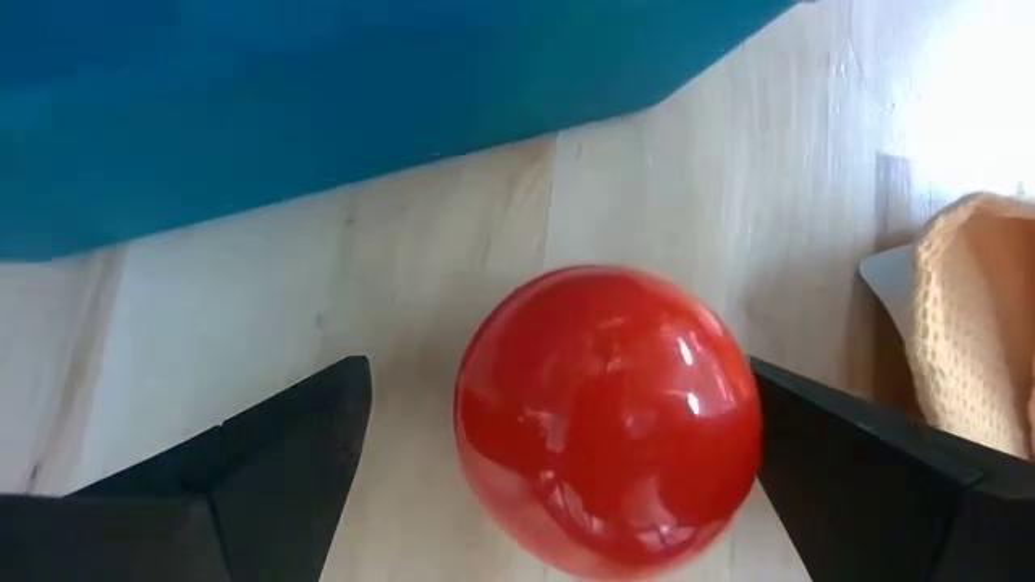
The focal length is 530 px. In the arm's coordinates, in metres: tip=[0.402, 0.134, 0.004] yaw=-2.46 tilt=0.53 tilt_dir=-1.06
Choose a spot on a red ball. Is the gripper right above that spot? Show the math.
Red ball: at (608, 413)
Going straight down, the gripper lands at: (564, 379)
Offset right in the image: about 0.001 m
Offset up in the image: about -0.005 m
Image right, in the arm's axes = (cos(yaw), sin(yaw)) = (cos(-2.46), sin(-2.46)) = (-0.777, -0.630)
Image up, in the arm's axes = (-sin(yaw), cos(yaw)) = (0.630, -0.777)
Move = offset right * image right + offset up * image up = 0.001 * (-0.777, -0.630) + (-0.005) * (0.630, -0.777) = (-0.004, 0.003) m
Goal = tip + move = (0.402, 0.134) + (-0.004, 0.003) = (0.398, 0.137) m
Length of the move = sqrt((-0.004)^2 + 0.003^2) = 0.005 m
Lined up (within 0.02 m)? 0.005 < 0.02, so yes
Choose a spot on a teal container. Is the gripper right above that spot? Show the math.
Teal container: at (196, 110)
Going straight down, the gripper lands at: (564, 379)
Offset right in the image: about -0.055 m
Offset up in the image: about 0.033 m
Image right, in the arm's axes = (cos(yaw), sin(yaw)) = (cos(-2.46), sin(-2.46)) = (-0.777, -0.630)
Image up, in the arm's axes = (-sin(yaw), cos(yaw)) = (0.630, -0.777)
Move = offset right * image right + offset up * image up = -0.055 * (-0.777, -0.630) + 0.033 * (0.630, -0.777) = (0.064, 0.009) m
Goal = tip + move = (0.402, 0.134) + (0.064, 0.009) = (0.466, 0.143) m
Length of the move = sqrt(0.064^2 + 0.009^2) = 0.065 m
Lined up (within 0.02 m)? 0.065 >= 0.02, so no
